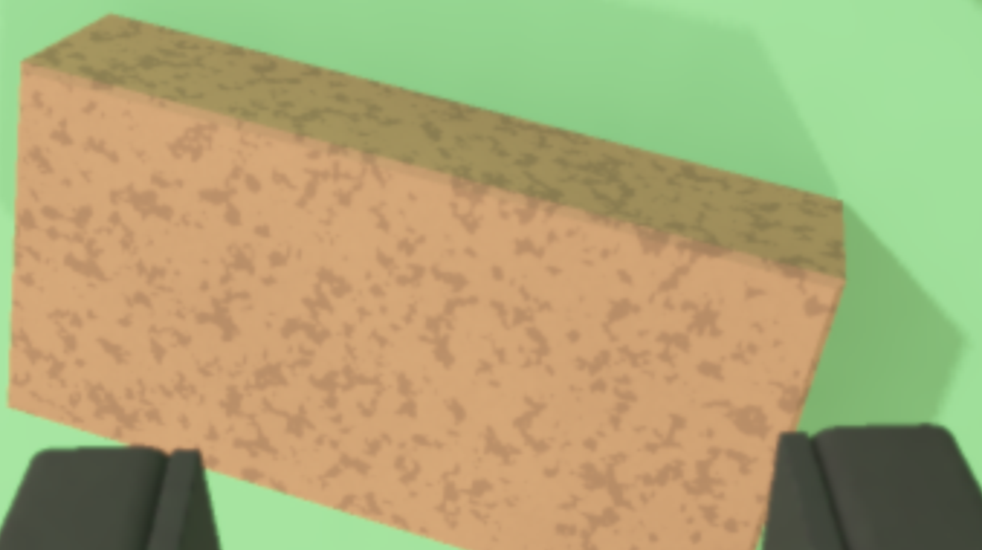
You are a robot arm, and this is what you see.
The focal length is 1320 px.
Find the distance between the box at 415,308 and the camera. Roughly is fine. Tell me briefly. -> 0.14 metres or so.
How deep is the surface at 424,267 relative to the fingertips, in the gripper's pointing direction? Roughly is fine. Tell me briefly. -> 0.05 metres in the pointing direction.
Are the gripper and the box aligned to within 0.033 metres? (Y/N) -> Y
